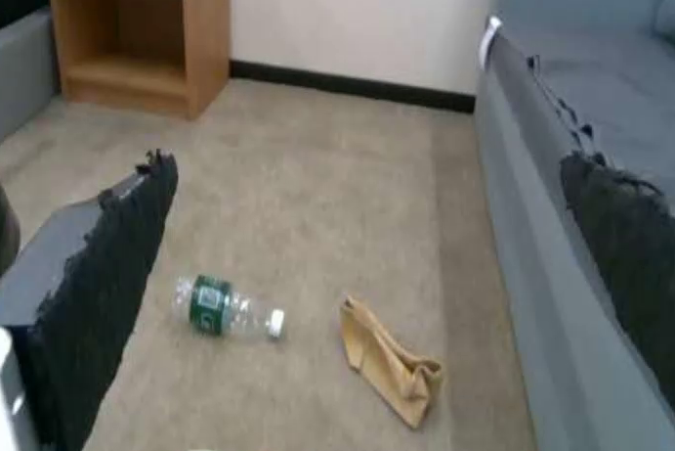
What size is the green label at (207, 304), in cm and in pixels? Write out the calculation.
True size ≈ 5.5 cm
Endpoints: (190, 302), (226, 308)
Apparent size = √((226 − 190)² + (308 − 302)²) = 36 px
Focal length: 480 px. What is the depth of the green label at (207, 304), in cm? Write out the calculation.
Depth = focal length × true size / apparent size = 480 × 5.5 / 36 = 73.3 cm
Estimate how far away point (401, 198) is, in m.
1.133
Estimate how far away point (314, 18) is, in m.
1.537
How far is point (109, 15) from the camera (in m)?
1.538
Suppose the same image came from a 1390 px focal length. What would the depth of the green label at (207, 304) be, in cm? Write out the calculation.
Depth = focal length × true size / apparent size = 1390 × 5.5 / 36 = 212.4 cm
